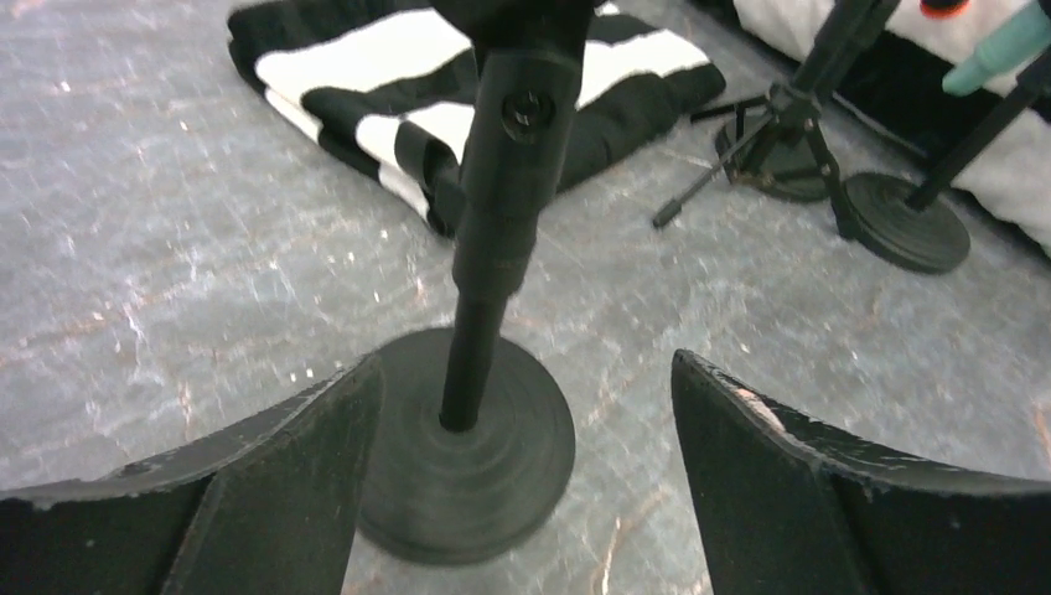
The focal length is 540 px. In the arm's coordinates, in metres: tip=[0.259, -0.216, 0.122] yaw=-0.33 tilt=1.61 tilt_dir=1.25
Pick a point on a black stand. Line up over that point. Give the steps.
Black stand: at (472, 453)
Spot straight below the gripper: (480, 500)
Error right in the picture ≈ -0.005 m
Error up in the picture ≈ 0.020 m
Picture right, in the arm's axes = (cos(yaw), sin(yaw)) = (cos(-0.33), sin(-0.33)) = (0.946, -0.324)
Picture up, in the arm's axes = (-sin(yaw), cos(yaw)) = (0.324, 0.946)
Move = error right × picture right + error up × picture up = -0.005 × (0.946, -0.324) + 0.020 × (0.324, 0.946) = (0.002, 0.021) m
Goal = tip + move = (0.259, -0.216) + (0.002, 0.021) = (0.261, -0.195) m
Length of the move = √(0.002² + 0.021²) = 0.021 m
Already lined up (within 0.02 m)? 0.021 ≥ 0.02, so no
